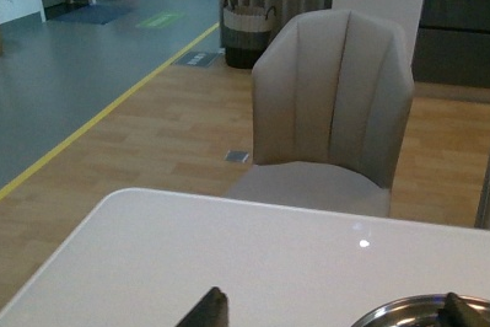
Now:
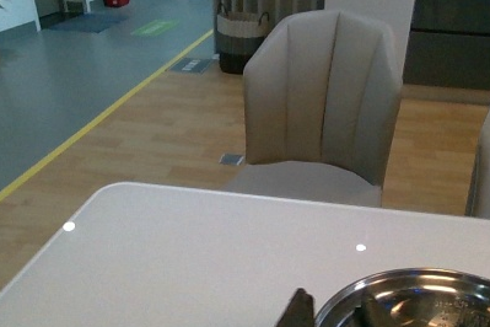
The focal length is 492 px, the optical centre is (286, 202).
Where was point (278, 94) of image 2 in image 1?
[286, 93]
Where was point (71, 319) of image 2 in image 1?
out of view
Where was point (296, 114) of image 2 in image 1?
[304, 115]
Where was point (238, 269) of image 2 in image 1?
[250, 282]
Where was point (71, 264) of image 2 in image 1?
[80, 275]
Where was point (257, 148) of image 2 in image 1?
[264, 149]
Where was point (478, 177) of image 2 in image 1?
out of view
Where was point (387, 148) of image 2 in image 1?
[396, 150]
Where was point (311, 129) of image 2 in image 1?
[319, 130]
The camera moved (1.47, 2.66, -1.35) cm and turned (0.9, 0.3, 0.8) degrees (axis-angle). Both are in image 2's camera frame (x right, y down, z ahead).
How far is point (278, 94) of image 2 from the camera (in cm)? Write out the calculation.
Match in image 1: (286, 93)
Lens distortion: small
Without the rotation = (286, 93) rotated by (-0.9, -0.3, -0.8) degrees = (282, 101)
Disparity in y = 101 − 94 = 7 px, too small to triangulate
Depth by eye ≈ 152.0 cm
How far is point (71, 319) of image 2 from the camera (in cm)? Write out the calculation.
Match in image 1: out of view, so can't triangulate
Depth by eye ≈ 58.7 cm
